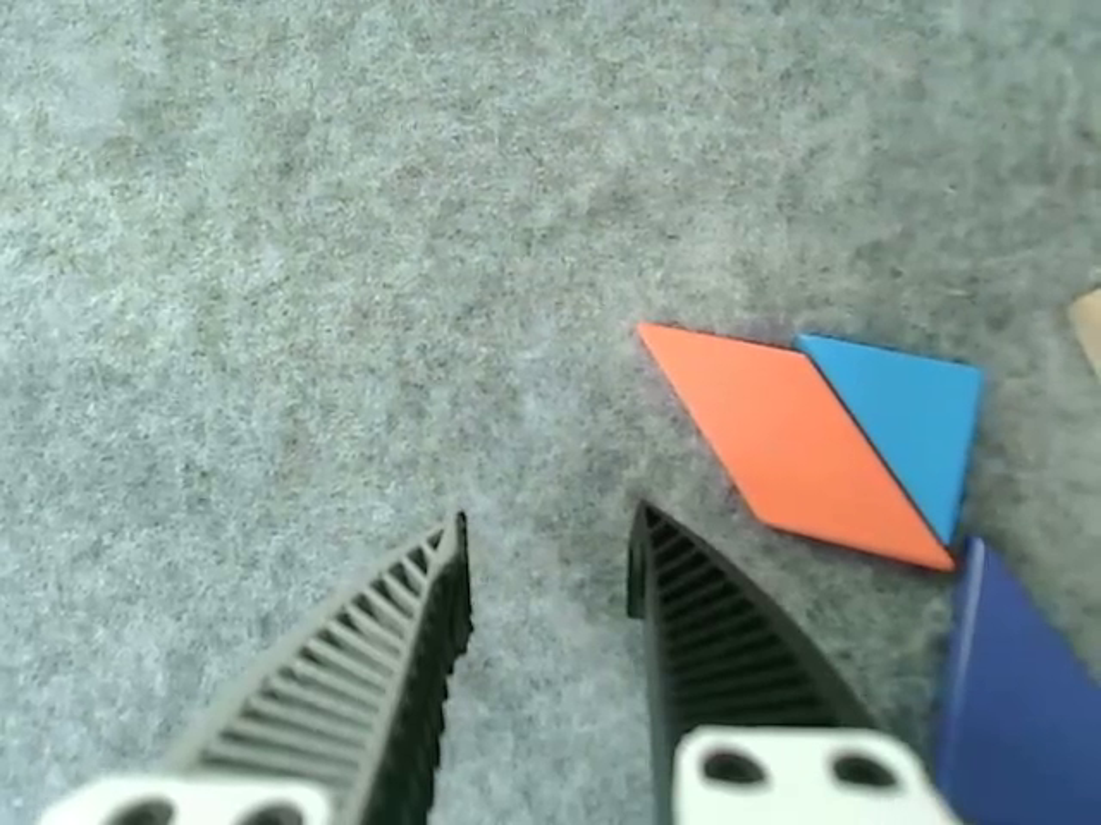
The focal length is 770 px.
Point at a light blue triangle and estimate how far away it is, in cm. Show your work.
Location: (907, 425)
Edge pixels: (872, 442), (976, 366)
Size in the image = √((976 - 872)² + (442 - 366)²) = 129 px
True size ≈ 2.3 cm
Distance from the camera = focal length · true size / size in the image = 770 · 2.3 / 129 = 13.7 cm
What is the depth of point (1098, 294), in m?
0.14
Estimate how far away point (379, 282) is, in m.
0.18
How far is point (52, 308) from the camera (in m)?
0.19
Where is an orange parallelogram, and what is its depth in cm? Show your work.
Location: (792, 451)
Edge pixels: (739, 487), (846, 411)
Size in the image = √((846 - 739)² + (487 - 411)²) = 131 px
True size ≈ 2.5 cm
Distance from the camera = focal length · true size / size in the image = 770 · 2.5 / 131 = 14.7 cm
